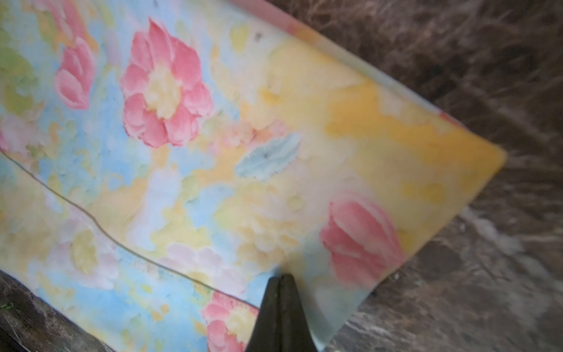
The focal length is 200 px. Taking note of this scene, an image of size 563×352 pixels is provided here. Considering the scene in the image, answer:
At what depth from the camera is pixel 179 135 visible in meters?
0.090

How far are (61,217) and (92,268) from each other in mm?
36

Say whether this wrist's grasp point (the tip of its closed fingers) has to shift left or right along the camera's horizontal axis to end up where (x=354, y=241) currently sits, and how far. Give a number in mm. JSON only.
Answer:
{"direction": "right", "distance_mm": 31}

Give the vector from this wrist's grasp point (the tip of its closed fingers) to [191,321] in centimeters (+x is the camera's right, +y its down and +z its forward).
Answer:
(-5.2, 2.9, 2.0)

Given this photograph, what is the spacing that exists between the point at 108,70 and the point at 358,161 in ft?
0.397

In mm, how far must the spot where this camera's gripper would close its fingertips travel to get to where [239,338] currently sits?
42

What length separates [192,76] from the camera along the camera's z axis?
0.271ft

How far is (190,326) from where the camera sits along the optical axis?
0.115m

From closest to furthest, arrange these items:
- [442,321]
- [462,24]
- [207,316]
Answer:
[462,24], [442,321], [207,316]

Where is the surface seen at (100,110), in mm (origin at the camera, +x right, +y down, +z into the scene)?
(-93, -31, 101)

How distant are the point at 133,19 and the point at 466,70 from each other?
129 mm

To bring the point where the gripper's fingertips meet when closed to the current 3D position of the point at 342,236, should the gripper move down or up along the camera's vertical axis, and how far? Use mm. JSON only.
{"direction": "up", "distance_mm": 26}

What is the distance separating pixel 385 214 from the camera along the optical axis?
78 millimetres

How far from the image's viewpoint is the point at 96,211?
0.116m

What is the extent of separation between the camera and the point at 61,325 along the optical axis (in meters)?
0.209

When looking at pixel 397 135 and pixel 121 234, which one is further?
pixel 121 234

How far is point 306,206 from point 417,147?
45mm

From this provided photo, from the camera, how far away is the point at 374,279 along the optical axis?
0.288ft

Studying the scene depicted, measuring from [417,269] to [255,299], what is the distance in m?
0.076

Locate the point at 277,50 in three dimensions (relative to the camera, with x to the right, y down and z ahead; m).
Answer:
(-0.002, -0.043, 0.073)

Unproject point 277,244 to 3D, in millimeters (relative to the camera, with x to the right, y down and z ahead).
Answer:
(-2, 30, 90)

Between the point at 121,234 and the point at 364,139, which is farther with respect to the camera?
the point at 121,234

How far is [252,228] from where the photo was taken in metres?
0.091

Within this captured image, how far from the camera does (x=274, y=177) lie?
83mm

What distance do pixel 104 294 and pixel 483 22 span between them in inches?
8.81

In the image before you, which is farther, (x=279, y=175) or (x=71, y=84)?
(x=71, y=84)

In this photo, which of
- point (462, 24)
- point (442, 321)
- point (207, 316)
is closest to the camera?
point (462, 24)
